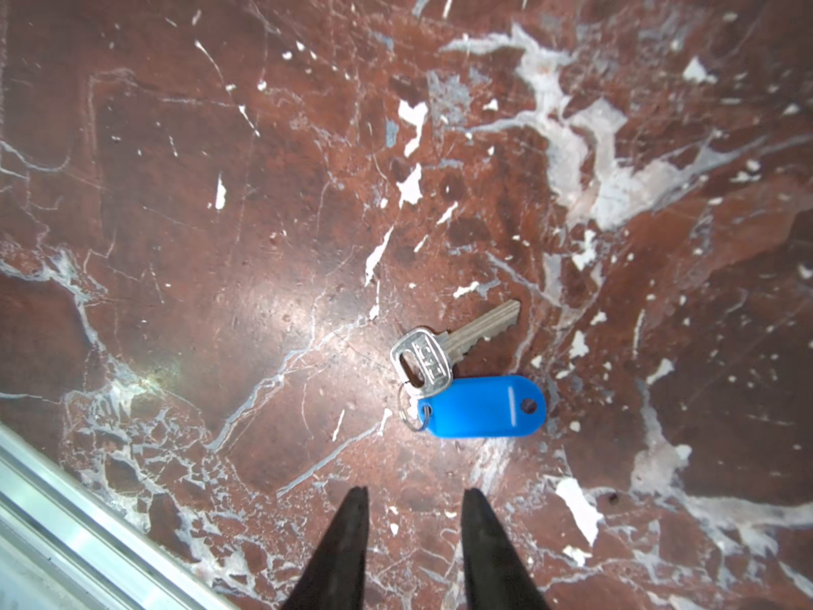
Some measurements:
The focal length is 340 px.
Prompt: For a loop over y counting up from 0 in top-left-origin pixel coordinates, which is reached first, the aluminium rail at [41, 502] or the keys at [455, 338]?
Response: The keys.

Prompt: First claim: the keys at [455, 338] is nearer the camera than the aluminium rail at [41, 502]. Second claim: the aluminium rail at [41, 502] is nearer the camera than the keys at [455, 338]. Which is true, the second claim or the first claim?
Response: The first claim.

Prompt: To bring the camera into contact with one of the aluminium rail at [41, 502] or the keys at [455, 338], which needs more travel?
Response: The aluminium rail.

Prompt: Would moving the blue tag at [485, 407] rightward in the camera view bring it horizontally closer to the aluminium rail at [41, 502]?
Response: No.

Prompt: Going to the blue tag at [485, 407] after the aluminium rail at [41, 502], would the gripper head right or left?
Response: Right.

